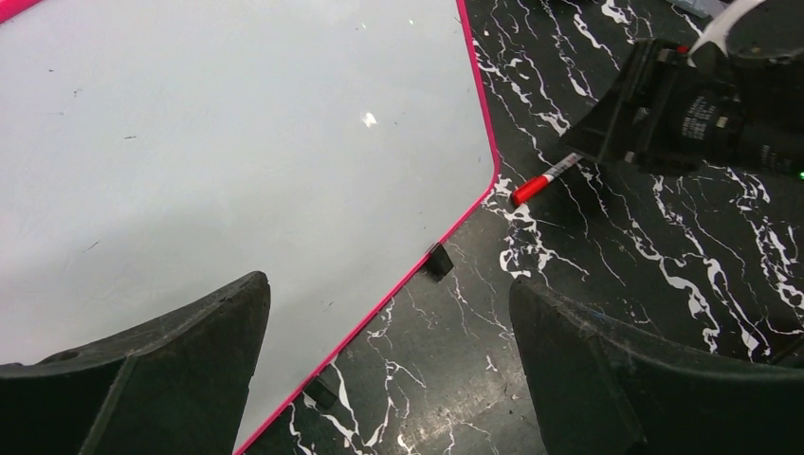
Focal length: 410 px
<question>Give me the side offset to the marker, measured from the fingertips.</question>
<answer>Should be 0.134 m to the right.</answer>
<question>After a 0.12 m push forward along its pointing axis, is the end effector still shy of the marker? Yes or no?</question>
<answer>yes</answer>
